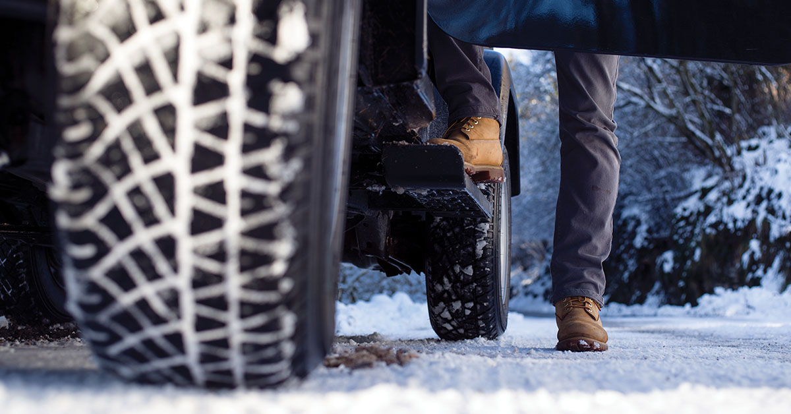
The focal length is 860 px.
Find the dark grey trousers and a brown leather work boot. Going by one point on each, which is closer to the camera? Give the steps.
Dark grey trousers: at (576, 150), depth ≈ 211.7 cm
Brown leather work boot: at (477, 147), depth ≈ 185.7 cm
Compare the depths: 185.7 < 211.7
Closer to the camera: brown leather work boot
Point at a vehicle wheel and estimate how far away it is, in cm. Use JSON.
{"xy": [471, 269], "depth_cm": 218.8}
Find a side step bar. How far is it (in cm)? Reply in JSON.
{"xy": [428, 181], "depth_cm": 165.4}
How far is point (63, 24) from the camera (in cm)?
114.2
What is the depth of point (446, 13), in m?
1.877
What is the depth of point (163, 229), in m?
1.138
